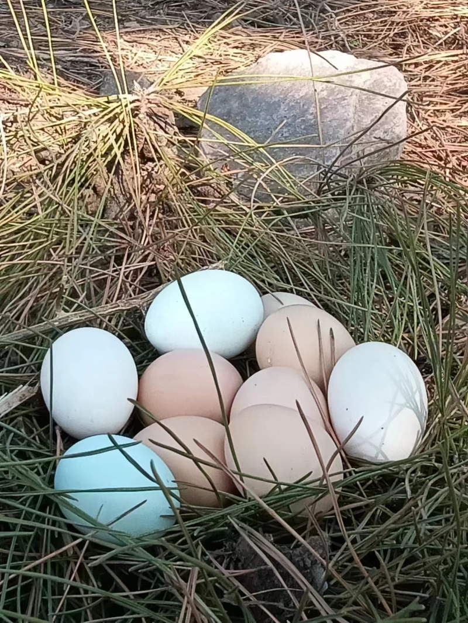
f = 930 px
The white egg near (378, 402) and the blade of grass across egg near (340, 519): which of them is farther from the lens?
the white egg
Along the viewing direction, how far away is the tan egg near (279, 450) in m? No need to be exact.
It's about 0.41 m away.
I want the one farther from the camera, the point at (192, 168) or the blue egg near (121, 484).
The point at (192, 168) is more distant.
How much distance separates the camera from the gray rock near (298, 119) in m? No need to be exact.
It's roughly 0.66 m from the lens.
What's the straight distance from the white egg near (378, 402) over to the gray rock near (298, 119) in m? No need to be exact.
My estimate is 0.28 m.
Calculate the distance from the blade of grass across egg near (340, 519) to the blue egg near (121, 484). Use m. No need to be exact.
They're about 0.10 m apart.
Tell me the distance from the camera to the point at (268, 177). Use m. No need to be exact.
The point at (268, 177) sits about 0.61 m away.
